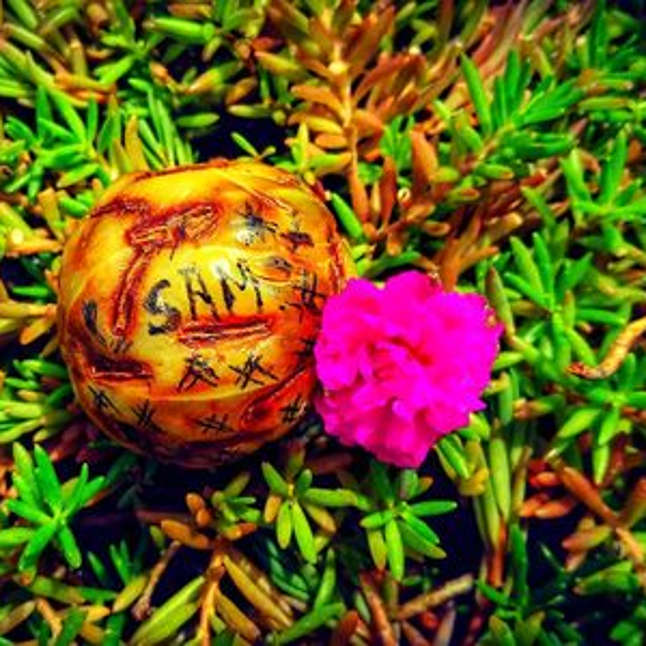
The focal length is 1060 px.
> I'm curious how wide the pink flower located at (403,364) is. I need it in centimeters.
3
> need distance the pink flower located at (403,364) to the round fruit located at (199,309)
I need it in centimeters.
4
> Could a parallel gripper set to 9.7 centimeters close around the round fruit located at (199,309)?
Yes
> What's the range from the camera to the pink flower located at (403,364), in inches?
8
